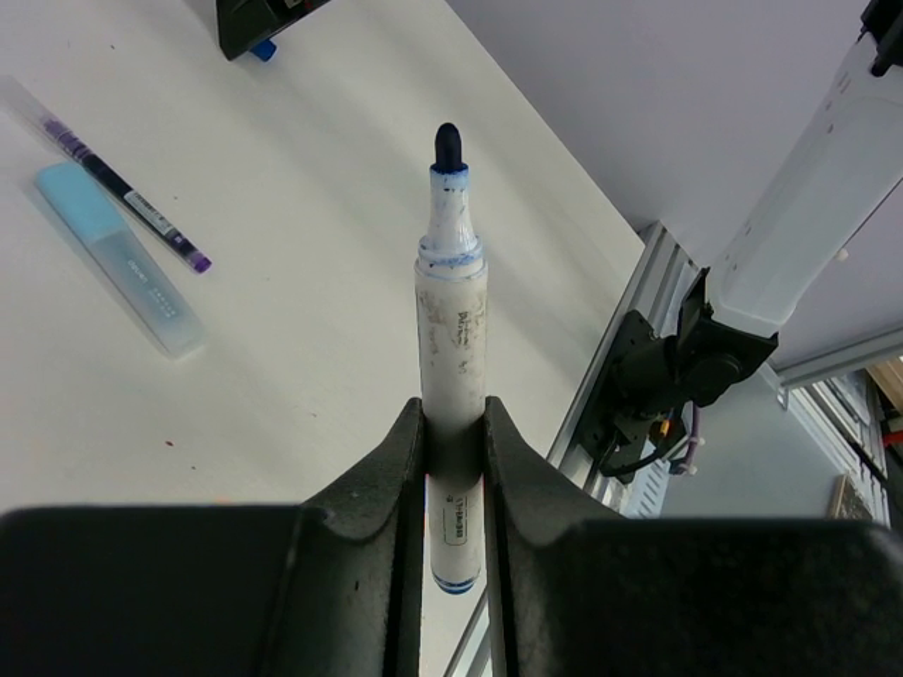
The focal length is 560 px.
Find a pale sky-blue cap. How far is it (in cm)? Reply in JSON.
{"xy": [83, 205], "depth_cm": 28.8}
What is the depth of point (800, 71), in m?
0.584
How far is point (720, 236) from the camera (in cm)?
73.0
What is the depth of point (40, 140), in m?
0.302
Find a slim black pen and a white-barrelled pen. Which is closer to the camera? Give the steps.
Slim black pen: pixel (127, 198), depth ≈ 31.2 cm
White-barrelled pen: pixel (452, 310), depth ≈ 10.9 cm
Comparison: 10.9 < 31.2
Answer: white-barrelled pen
